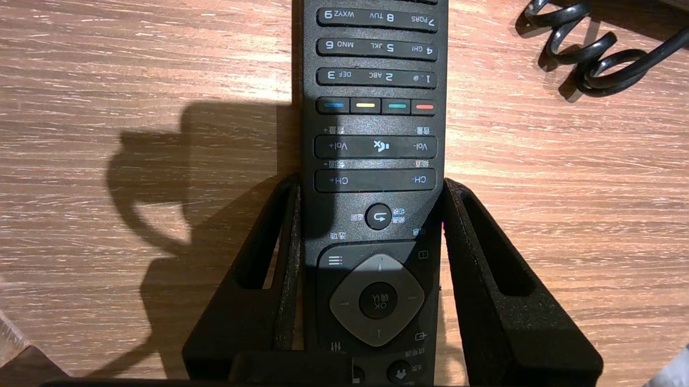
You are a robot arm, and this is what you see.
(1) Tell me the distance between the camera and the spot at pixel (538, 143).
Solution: approximately 0.142 meters
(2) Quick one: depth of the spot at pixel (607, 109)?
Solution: approximately 0.145 meters
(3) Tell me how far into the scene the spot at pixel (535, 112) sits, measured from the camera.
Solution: approximately 0.139 meters
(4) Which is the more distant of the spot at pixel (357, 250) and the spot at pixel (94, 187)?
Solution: the spot at pixel (94, 187)
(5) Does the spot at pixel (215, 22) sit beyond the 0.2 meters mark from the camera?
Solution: no
